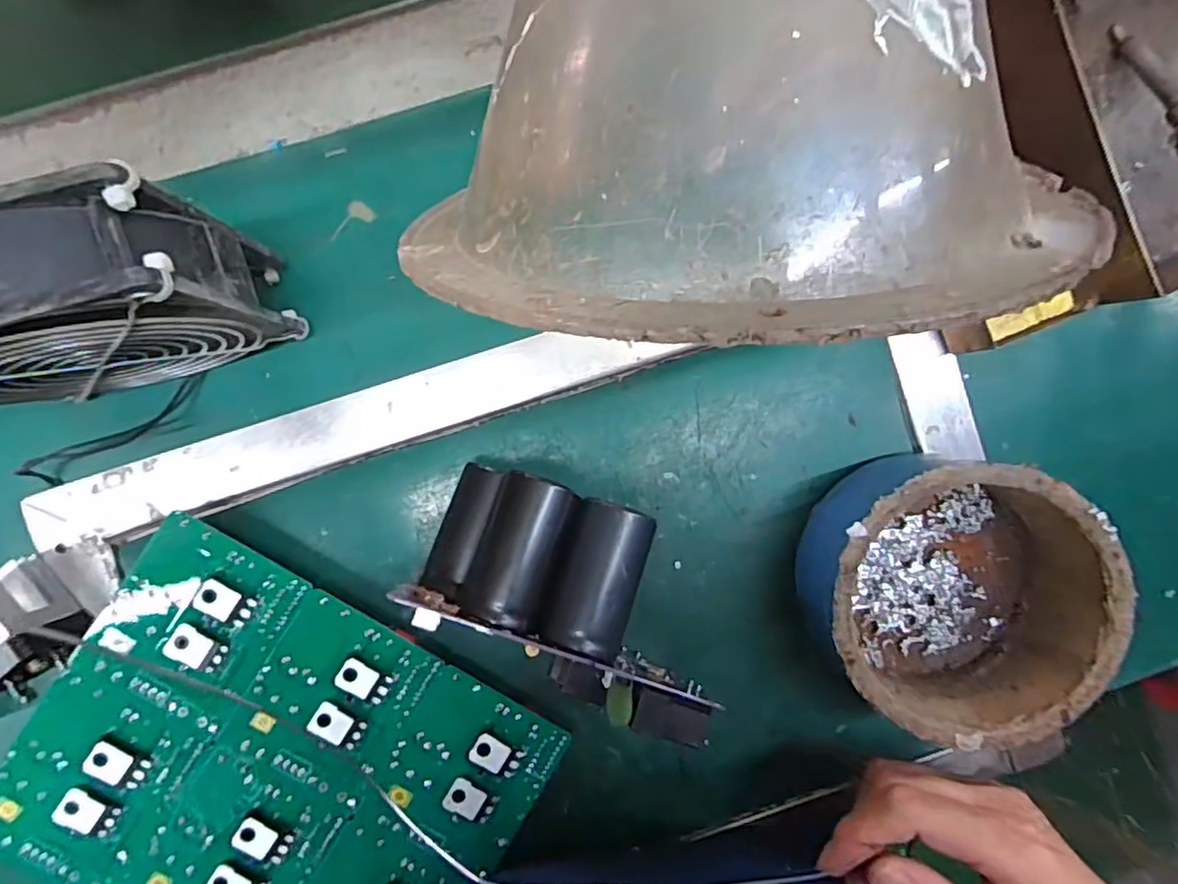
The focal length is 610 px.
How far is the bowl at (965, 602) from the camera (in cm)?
28.8
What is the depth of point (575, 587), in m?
0.24
